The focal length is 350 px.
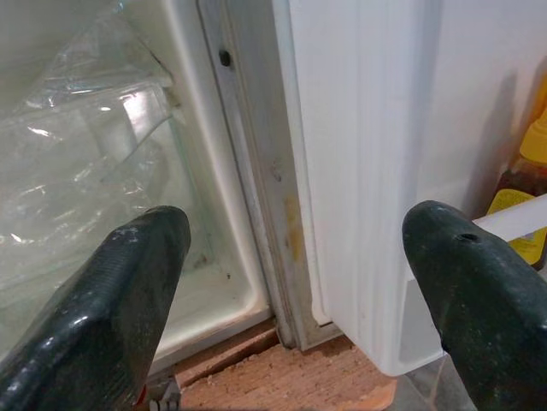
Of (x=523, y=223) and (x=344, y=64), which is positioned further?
(x=523, y=223)

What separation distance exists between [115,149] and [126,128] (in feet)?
0.07

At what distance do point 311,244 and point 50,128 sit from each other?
0.737 feet

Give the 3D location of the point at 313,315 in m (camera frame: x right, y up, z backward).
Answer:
(0.034, -0.098, -0.306)

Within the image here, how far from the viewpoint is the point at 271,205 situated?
0.23 meters

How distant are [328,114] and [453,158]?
147 mm

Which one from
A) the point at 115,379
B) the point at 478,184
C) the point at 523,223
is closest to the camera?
the point at 115,379

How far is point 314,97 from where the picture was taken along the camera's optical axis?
0.16 meters

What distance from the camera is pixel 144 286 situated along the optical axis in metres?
0.07

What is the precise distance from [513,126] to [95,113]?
32.8 centimetres

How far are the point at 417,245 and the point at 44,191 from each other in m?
0.32

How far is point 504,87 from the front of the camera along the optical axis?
0.790ft

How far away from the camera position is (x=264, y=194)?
0.757 ft

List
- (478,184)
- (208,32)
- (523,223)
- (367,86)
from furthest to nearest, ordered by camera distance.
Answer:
(478,184), (523,223), (208,32), (367,86)

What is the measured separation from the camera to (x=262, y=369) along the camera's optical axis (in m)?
0.36

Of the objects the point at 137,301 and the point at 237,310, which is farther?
the point at 237,310

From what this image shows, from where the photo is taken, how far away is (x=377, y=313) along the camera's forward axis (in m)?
0.21

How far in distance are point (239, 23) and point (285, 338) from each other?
0.28m

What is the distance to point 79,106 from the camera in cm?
28.0

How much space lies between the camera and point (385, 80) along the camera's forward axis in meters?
0.12

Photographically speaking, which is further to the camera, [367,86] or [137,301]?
[367,86]

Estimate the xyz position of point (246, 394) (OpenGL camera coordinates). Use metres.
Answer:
(-0.027, -0.186, -0.343)

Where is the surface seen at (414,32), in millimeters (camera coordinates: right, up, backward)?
(43, 53, -109)
